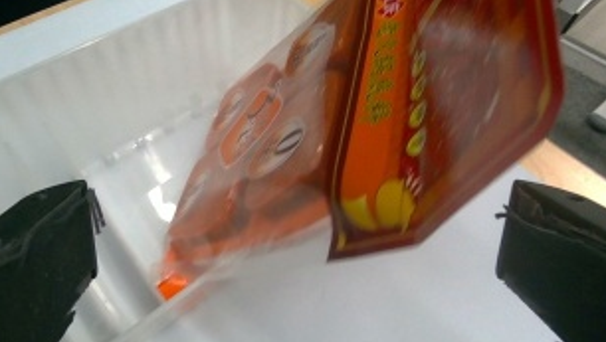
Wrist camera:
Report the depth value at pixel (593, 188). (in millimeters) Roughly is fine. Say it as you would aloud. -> three hundred fifty-five millimetres
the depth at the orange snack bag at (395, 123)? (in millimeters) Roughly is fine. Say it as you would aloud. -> one hundred forty-six millimetres
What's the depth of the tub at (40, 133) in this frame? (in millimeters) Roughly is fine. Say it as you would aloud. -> two hundred fifty millimetres
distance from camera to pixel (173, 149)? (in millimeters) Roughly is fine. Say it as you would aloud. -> three hundred thirteen millimetres
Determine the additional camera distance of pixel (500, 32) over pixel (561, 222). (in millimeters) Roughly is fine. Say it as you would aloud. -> thirty-nine millimetres
